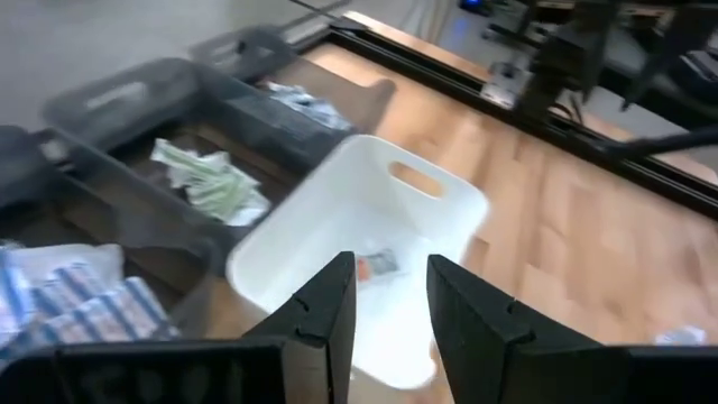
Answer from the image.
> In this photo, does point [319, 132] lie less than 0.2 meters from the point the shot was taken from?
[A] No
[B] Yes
[A]
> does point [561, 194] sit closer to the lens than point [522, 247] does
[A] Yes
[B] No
[B]
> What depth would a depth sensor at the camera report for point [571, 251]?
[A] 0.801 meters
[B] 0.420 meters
[B]
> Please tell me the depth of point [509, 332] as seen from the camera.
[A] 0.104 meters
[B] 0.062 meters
[B]
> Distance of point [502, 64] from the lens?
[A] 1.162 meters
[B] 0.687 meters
[B]
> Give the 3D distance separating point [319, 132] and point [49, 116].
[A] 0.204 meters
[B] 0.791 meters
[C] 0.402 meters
[A]
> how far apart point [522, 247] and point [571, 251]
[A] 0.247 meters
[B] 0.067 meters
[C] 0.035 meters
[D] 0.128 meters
[B]
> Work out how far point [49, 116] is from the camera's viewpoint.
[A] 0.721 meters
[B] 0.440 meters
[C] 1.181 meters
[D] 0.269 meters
[D]
